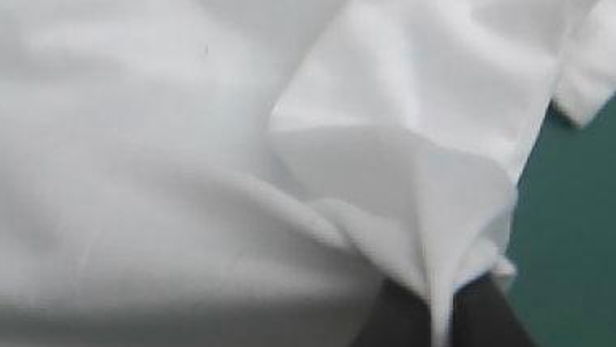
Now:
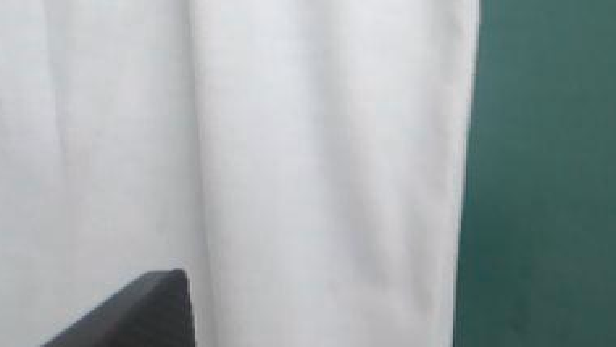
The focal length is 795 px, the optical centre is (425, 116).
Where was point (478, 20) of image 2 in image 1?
out of view
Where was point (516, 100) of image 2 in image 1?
out of view
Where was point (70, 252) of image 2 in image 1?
out of view
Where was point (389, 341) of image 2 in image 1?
out of view
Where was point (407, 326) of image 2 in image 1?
out of view
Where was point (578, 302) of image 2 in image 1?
out of view
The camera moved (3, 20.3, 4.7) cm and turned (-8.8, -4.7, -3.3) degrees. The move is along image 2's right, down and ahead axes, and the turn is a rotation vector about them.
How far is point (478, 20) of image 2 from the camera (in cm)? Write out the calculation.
Match in image 1: out of view, so can't triangulate
Depth ≈ 24.7 cm
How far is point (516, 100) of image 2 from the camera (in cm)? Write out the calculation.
Match in image 1: out of view, so can't triangulate
Depth ≈ 24.6 cm
